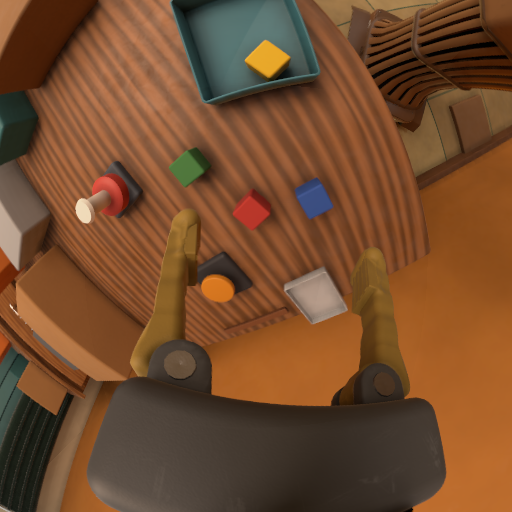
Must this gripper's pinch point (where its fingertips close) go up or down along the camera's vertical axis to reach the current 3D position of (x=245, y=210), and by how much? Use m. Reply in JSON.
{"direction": "up", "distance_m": 0.073}

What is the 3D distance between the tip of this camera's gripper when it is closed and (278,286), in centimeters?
41.1

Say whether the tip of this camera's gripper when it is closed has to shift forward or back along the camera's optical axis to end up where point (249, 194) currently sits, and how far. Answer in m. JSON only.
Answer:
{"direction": "forward", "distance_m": 0.235}

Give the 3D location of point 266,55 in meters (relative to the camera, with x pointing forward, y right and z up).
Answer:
(0.220, 0.015, 0.287)

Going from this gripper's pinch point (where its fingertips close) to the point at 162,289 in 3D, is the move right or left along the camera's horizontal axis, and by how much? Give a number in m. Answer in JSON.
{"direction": "left", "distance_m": 0.051}

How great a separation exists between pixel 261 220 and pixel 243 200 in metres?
0.048

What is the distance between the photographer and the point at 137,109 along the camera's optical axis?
313 mm

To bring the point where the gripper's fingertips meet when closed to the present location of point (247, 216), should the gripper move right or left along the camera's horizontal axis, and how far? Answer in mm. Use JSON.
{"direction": "left", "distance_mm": 31}

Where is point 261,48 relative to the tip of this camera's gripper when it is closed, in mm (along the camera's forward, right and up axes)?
(78, -8, 291)

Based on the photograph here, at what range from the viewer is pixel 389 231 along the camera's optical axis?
0.420m

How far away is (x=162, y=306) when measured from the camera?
0.232ft

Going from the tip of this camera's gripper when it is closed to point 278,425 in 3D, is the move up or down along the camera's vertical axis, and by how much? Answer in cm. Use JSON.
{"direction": "down", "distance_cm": 4.0}

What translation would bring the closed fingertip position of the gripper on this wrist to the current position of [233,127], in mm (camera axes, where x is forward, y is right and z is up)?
(201, -56, 218)

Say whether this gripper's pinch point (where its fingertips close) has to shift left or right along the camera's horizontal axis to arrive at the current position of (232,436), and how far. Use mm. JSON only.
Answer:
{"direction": "left", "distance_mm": 21}

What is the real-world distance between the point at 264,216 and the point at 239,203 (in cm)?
5.5

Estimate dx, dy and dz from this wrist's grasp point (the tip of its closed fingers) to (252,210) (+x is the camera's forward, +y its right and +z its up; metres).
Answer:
(0.238, -0.022, 0.072)

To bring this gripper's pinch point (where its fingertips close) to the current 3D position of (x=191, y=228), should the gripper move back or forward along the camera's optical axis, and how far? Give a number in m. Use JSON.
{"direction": "back", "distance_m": 0.022}

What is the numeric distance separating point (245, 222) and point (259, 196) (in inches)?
2.18

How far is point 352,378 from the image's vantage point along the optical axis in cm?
6.7

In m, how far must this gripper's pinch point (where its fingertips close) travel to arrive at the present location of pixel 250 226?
0.262
